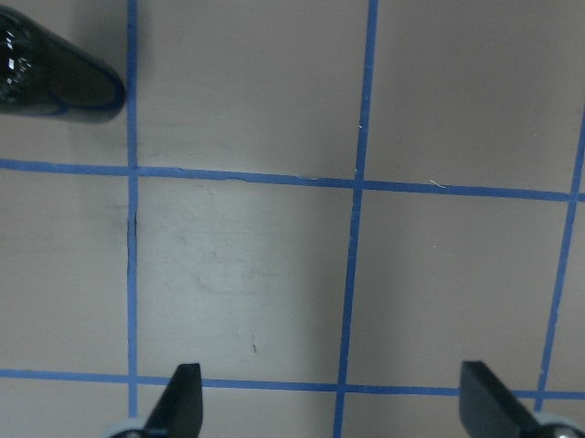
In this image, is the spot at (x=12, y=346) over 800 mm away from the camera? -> no
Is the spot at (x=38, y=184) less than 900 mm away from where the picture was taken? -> yes
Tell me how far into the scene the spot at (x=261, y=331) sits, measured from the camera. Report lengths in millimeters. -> approx. 483 mm
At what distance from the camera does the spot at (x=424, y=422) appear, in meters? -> approx. 0.508 m
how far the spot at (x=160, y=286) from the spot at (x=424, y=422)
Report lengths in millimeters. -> approx. 352 mm
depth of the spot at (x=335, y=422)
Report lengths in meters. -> approx. 0.504 m
